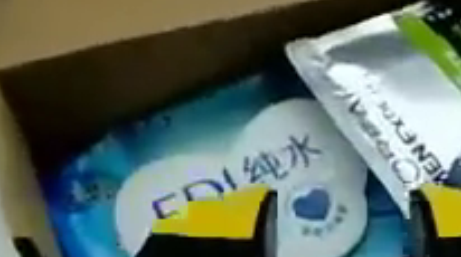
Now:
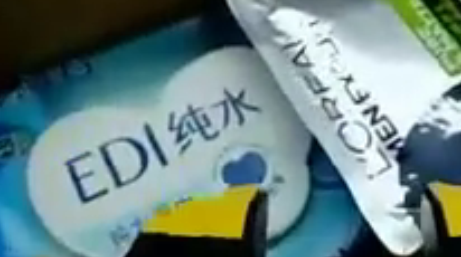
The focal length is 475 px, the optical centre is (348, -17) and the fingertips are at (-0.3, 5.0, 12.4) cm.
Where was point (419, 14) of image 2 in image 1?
[454, 63]
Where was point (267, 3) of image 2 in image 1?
[324, 60]
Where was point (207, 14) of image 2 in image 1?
[268, 71]
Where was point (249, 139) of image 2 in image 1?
[314, 178]
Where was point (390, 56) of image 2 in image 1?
[432, 102]
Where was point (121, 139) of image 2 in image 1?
[203, 181]
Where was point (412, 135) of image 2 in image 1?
[454, 168]
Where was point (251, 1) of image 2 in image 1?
[311, 58]
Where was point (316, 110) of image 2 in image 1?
[373, 151]
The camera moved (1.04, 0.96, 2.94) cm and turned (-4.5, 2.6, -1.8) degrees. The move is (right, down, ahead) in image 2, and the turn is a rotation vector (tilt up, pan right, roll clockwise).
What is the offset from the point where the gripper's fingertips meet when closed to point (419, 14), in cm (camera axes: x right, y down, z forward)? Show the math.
In image 1: (454, 63)
Lens distortion: too large to triangulate
Estimated depth: about 20.2 cm
Right of the camera = (x - centre x) * depth / focal length = (419 - 348) * 20.2 / 475 = 3.0 cm
Down from the camera = (y - centre y) * depth / focal length = (14 - (-17)) * 20.2 / 475 = 1.3 cm
Offset = (right, down, depth) - fingertips = (3.0, 1.3, 20.2) - (-0.3, 5.0, 12.4) = (3.3, -3.7, 7.8) cm
Is that point where the fingertips would close? no
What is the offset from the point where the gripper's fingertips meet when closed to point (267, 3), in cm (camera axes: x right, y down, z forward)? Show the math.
In image 1: (324, 60)
Lens distortion: small
With the camera's turn undone = (324, 60) rotated by (4.5, -2.6, 1.8) degrees = (301, 21)
Parallax in x = 301 - 267 = 34 px
Pixels from centre = 301 - 348 = -47 px
Depth = (focal length * move right - pixels from centre * move ahead) / parallax = (475 * 1.04 - (-47) * 2.94) / 34 = (494 - (-138.18)) / 34 = 632.18 / 34 = 18.6 cm
Right of the camera = (x - centre x) * depth / focal length = (267 - 348) * 18.6 / 475 = -3.2 cm
Down from the camera = (y - centre y) * depth / focal length = (3 - (-17)) * 18.6 / 475 = 0.8 cm
Offset = (right, down, depth) - fingertips = (-3.2, 0.8, 18.6) - (-0.3, 5.0, 12.4) = (-2.9, -4.2, 6.2) cm
Is that point where the fingertips would close? no
